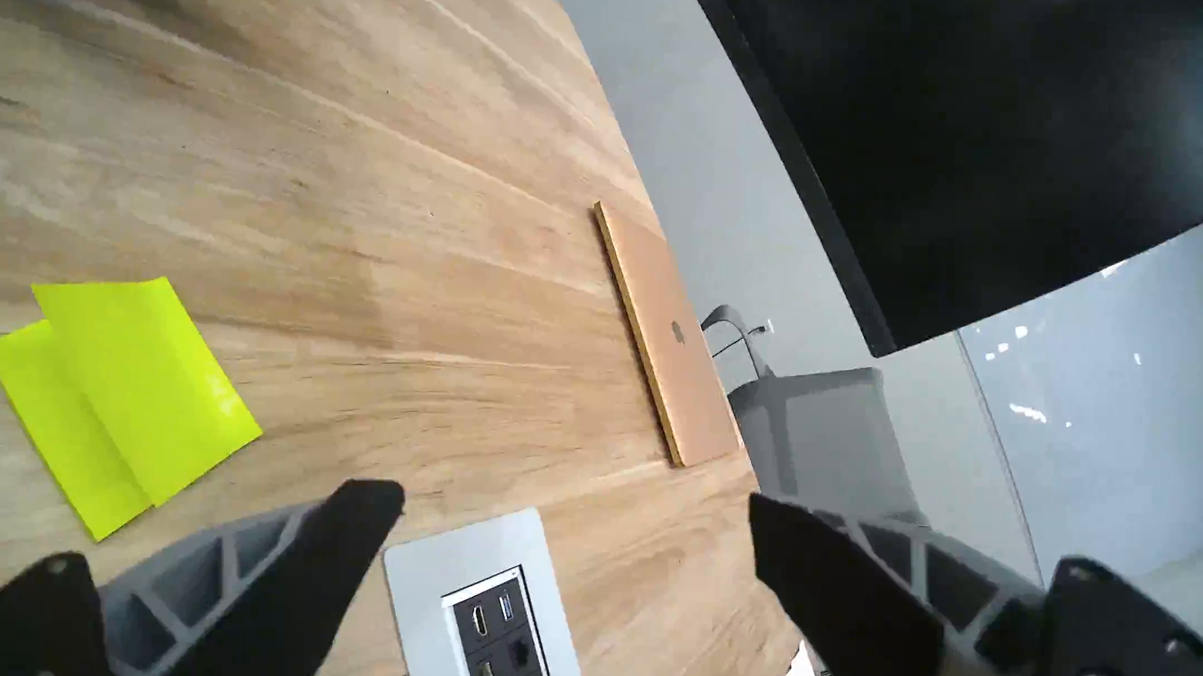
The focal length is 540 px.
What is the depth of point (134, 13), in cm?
22.7
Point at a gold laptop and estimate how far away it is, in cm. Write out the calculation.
Position in the image: (686, 390)
Opposite edges: (635, 221), (709, 459)
Apparent span = √((709 − 635)² + (459 − 221)²) = 249 px
Real span ≈ 30.2 cm
Depth = focal length × real span / apparent span = 540 × 30.2 / 249 = 65.5 cm
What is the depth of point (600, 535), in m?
0.394
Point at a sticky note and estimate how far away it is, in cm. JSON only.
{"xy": [71, 440], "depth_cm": 15.9}
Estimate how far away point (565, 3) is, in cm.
279.9
